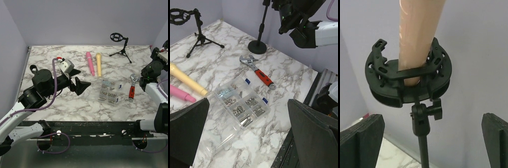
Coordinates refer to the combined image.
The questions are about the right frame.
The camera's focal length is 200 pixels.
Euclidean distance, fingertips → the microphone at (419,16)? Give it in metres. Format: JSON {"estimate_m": 0.078}
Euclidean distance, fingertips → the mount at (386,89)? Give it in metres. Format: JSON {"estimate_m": 0.092}
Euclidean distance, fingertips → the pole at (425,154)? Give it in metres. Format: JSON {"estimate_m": 0.133}
